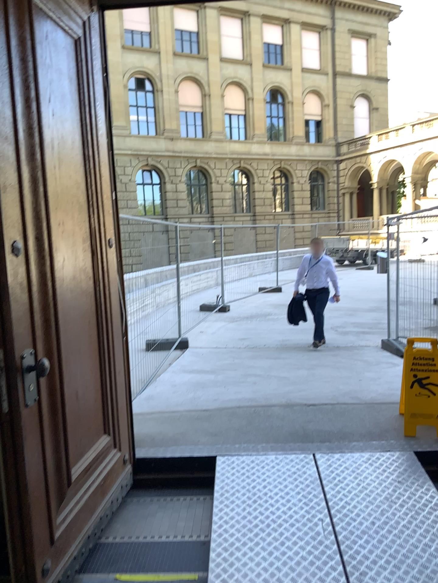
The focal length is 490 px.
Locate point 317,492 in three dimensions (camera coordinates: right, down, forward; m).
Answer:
(0.54, 1.12, 2.62)

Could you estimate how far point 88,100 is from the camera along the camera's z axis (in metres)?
2.46

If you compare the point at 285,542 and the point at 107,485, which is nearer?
the point at 285,542

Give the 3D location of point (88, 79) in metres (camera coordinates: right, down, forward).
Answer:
(-0.66, -1.05, 2.47)

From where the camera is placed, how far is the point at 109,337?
9.03 ft

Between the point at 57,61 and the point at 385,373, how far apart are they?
3939 mm

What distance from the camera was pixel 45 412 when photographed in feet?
6.37

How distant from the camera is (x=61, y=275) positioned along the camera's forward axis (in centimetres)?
215

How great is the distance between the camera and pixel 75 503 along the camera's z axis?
220 centimetres

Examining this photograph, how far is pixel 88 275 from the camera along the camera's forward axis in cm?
247

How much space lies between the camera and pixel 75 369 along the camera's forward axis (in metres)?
2.26

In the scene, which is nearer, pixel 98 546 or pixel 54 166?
pixel 54 166

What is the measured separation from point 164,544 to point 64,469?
2.40 feet

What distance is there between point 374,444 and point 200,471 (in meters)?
1.11

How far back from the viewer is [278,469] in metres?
2.87

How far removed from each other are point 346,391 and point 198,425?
55.8 inches

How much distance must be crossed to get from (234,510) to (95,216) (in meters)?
1.71

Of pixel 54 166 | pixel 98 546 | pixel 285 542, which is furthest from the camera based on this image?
pixel 98 546

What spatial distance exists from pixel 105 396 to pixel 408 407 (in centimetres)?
190

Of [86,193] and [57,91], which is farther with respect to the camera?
[86,193]

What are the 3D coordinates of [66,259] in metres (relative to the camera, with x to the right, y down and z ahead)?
(-0.69, -0.12, 2.20)

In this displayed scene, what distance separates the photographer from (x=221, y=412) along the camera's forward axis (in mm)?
3859

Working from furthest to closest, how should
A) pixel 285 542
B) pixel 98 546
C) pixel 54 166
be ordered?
pixel 98 546
pixel 285 542
pixel 54 166
